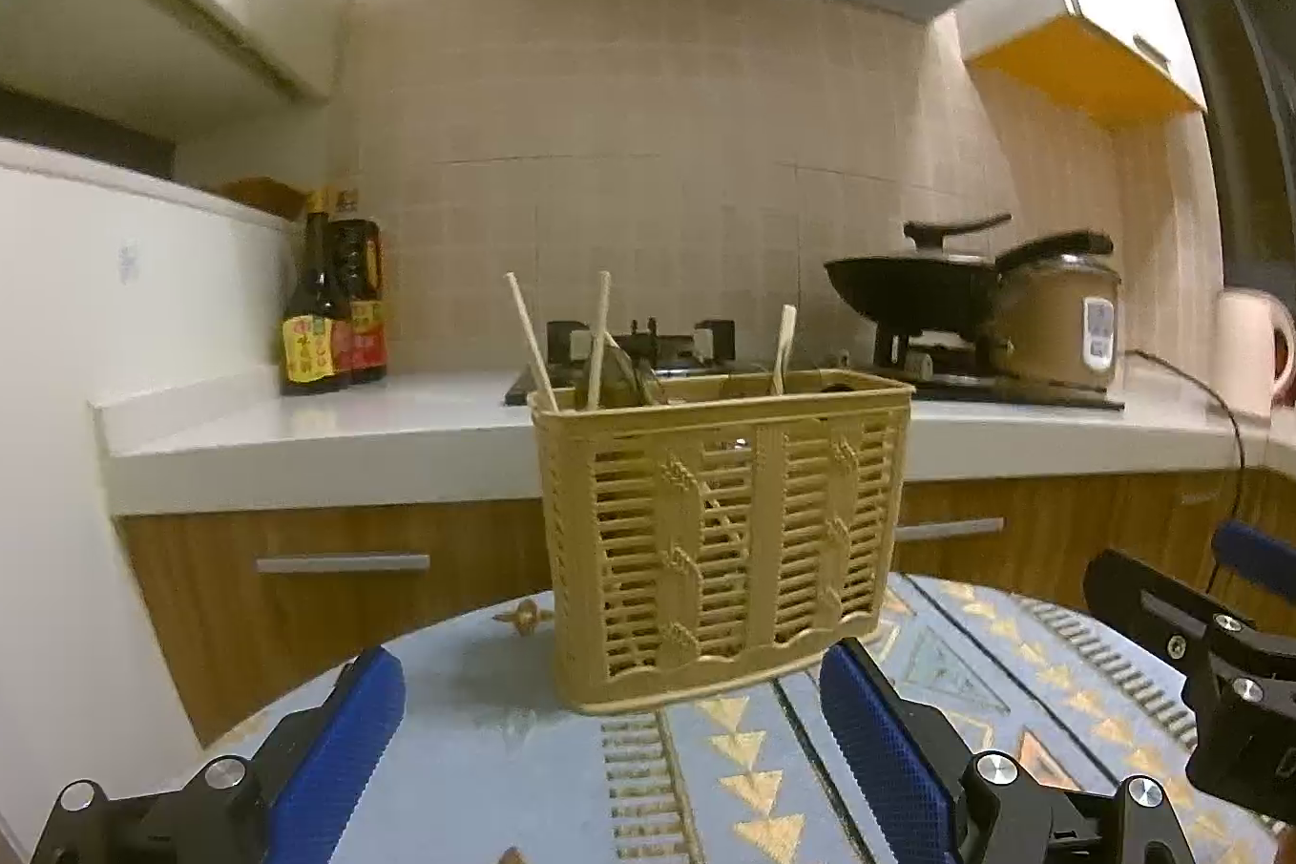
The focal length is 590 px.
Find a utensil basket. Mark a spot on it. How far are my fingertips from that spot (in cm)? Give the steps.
Where the fingertips would meet: at (612, 648), depth ≈ 13.1 cm
Utensil basket: at (714, 550), depth ≈ 25.0 cm
Ahead = object depth − fingertip depth = 25.0 − 13.1 = 11.9 cm
Right of the fingertips ≈ 4.4 cm
Down from the fingertips ≈ -1.1 cm
Total distance = √(ahead² + right² + down²) = √(11.9² + 4.4² + (-1.1)²) = 12.7 cm
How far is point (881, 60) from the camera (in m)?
0.810
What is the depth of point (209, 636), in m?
0.408
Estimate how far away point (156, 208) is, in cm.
38.1
